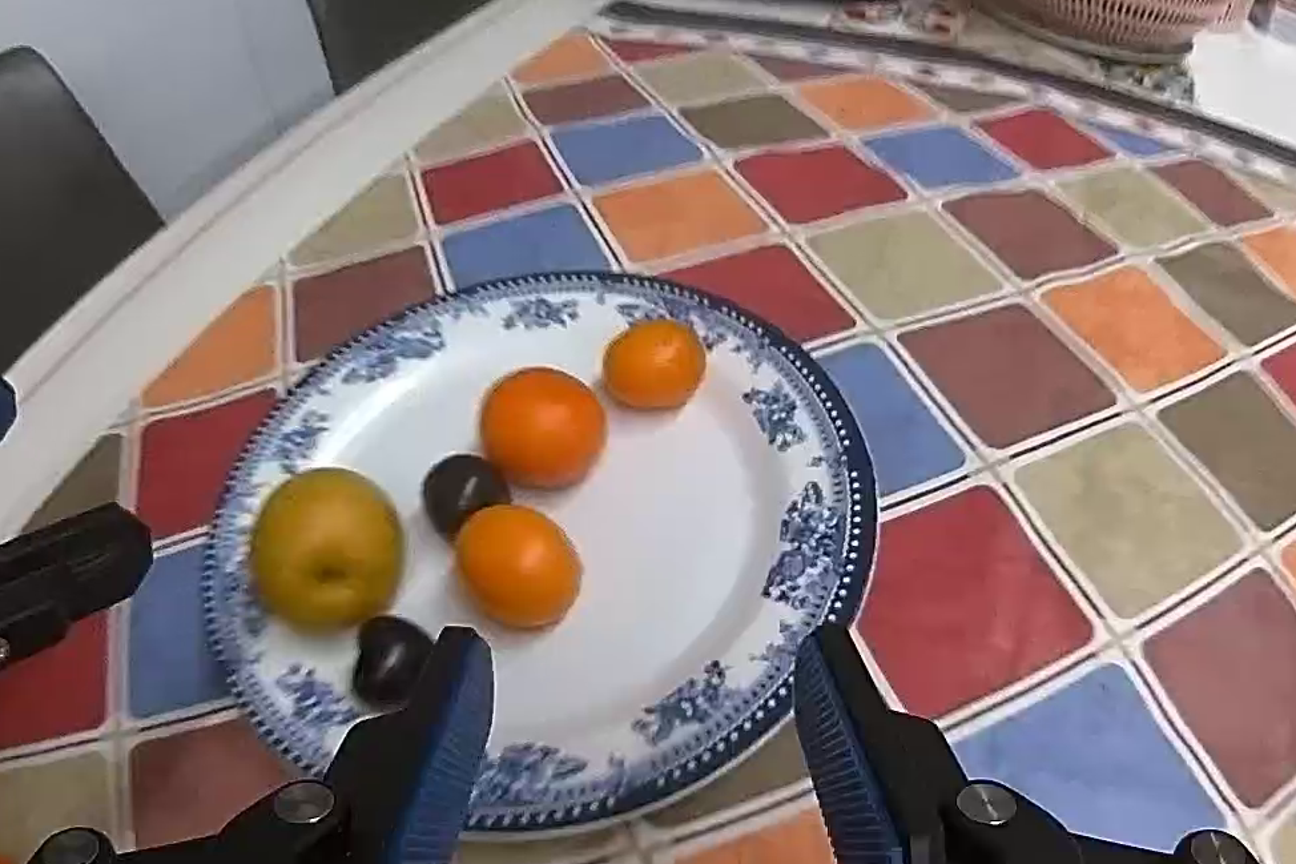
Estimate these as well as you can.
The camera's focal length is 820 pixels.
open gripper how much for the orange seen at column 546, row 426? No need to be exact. 4 centimetres
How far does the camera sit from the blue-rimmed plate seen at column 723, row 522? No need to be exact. 25 centimetres
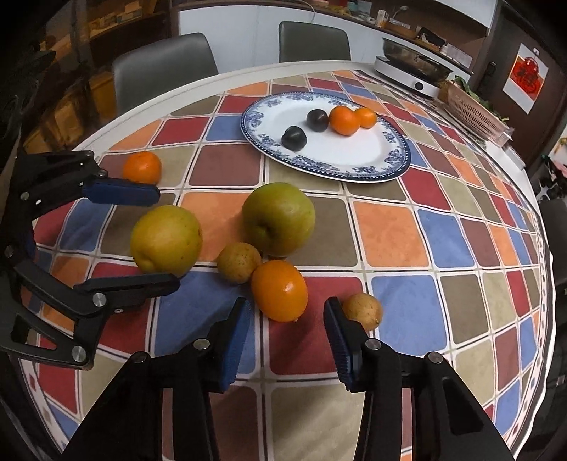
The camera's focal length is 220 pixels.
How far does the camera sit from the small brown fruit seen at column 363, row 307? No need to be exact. 12 centimetres
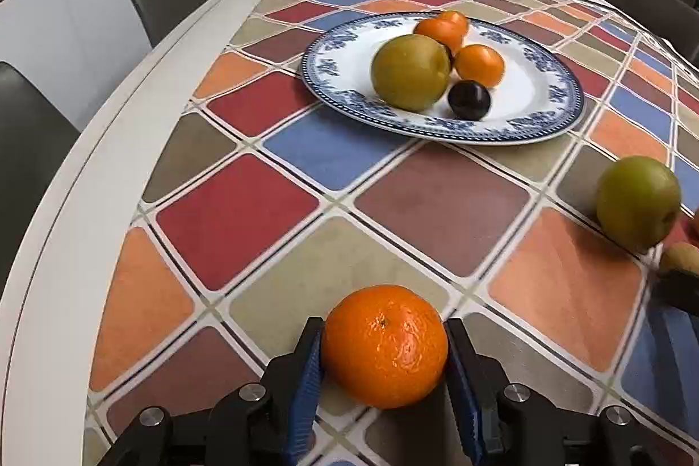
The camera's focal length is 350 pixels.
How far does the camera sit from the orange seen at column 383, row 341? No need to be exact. 9 centimetres
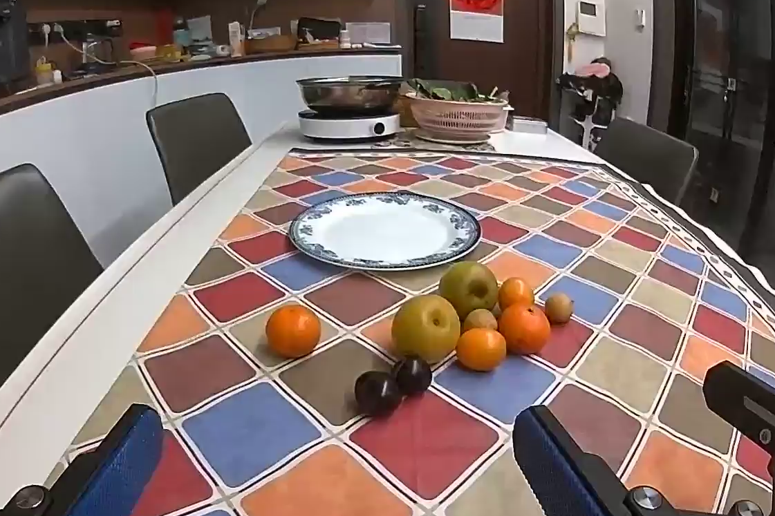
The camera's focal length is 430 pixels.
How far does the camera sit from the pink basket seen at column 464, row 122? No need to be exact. 86 centimetres
